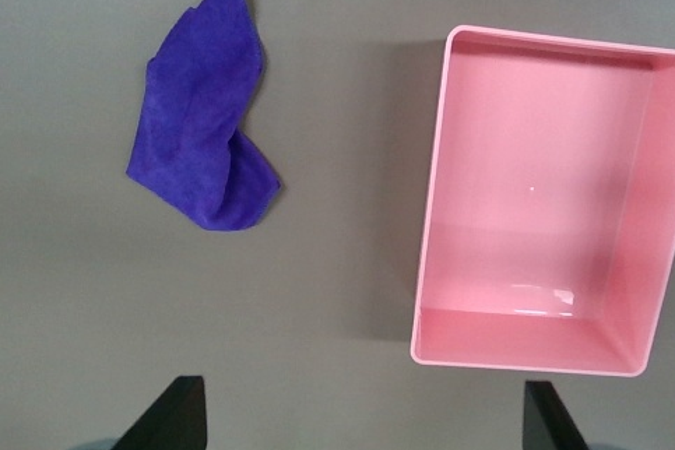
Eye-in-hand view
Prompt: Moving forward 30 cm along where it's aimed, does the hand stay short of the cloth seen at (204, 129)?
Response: yes

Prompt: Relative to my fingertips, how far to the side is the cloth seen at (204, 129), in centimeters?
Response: left by 18.8

